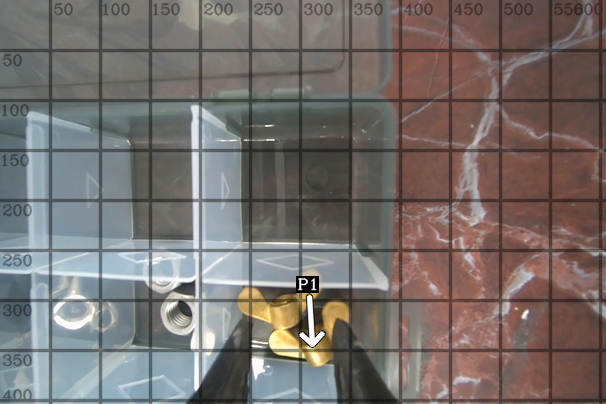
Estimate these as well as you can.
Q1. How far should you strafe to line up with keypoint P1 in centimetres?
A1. right: 1.4 cm

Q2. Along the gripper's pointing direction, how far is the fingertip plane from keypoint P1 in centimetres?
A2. 1.8 cm

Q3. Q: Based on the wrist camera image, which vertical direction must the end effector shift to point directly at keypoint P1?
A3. down

